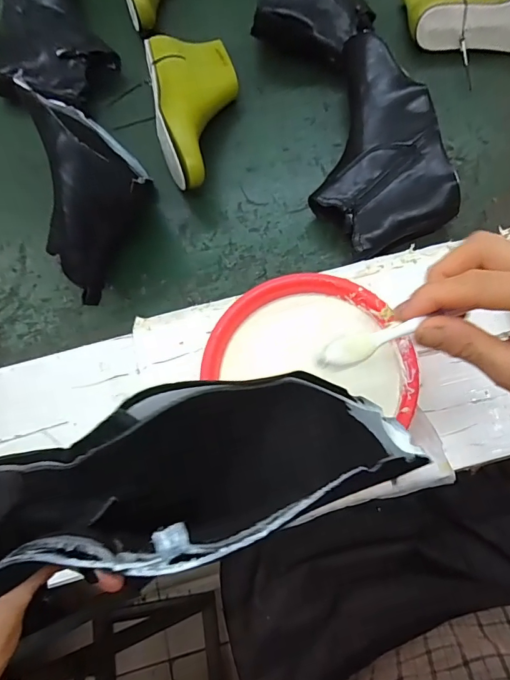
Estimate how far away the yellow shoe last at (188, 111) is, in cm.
54.6
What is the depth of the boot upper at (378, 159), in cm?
52.7
